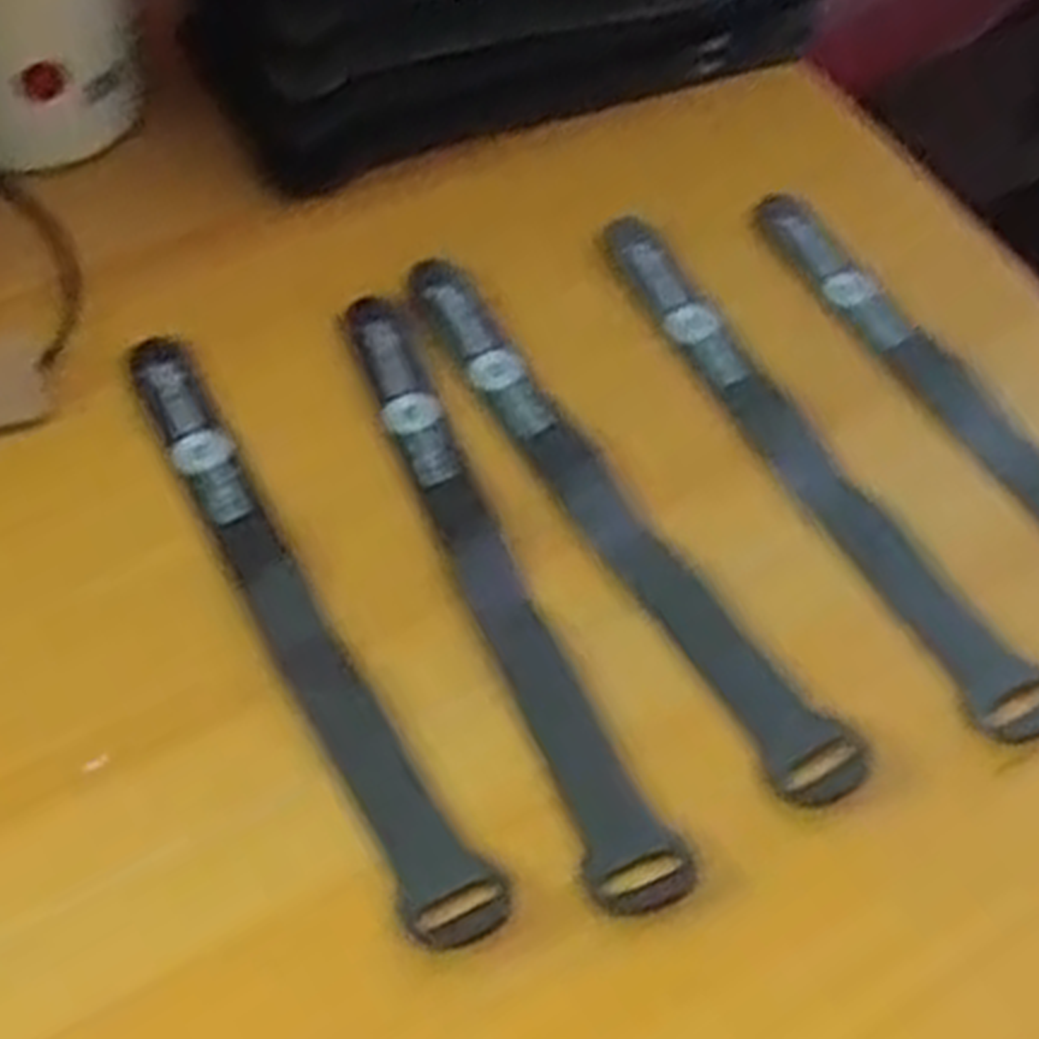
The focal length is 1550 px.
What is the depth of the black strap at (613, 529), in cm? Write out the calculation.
Opposite edges: (408, 278), (850, 793)
Physical span ~ 18.2 cm
Span in pixels = sqrt((850 - 408)**2 + (793 - 278)**2) = 679 px
Distance = focal length * physical span / span in pixels = 1550 * 18.2 / 679 = 41.5 cm
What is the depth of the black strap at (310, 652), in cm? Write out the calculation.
Opposite edges: (127, 359), (478, 940)
Physical span ~ 17.3 cm
Span in pixels = sqrt((478 - 127)**2 + (940 - 359)**2) = 679 px
Distance = focal length * physical span / span in pixels = 1550 * 17.3 / 679 = 39.5 cm
